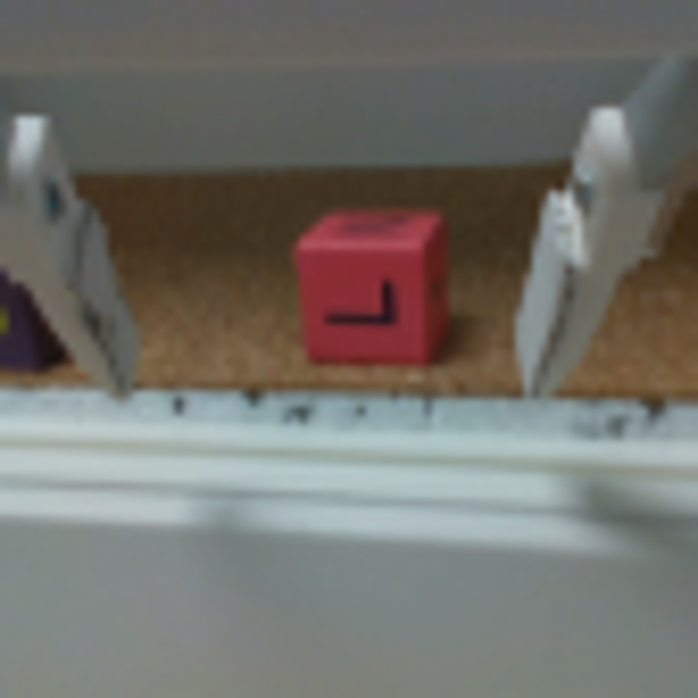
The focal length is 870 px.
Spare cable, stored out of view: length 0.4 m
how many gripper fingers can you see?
There are two gripper fingers in view.
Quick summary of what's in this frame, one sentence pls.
A red block with a dark L-shaped mark sits on a brown cork-like surface between two pale gripper fingers, with part of a dark purple object at the left edge and a white ledge in front.
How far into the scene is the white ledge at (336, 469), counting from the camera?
Depth: 21.6 cm.
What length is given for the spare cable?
The spare cable is listed as 0.4 m long.
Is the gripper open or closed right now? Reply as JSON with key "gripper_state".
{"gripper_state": "open"}
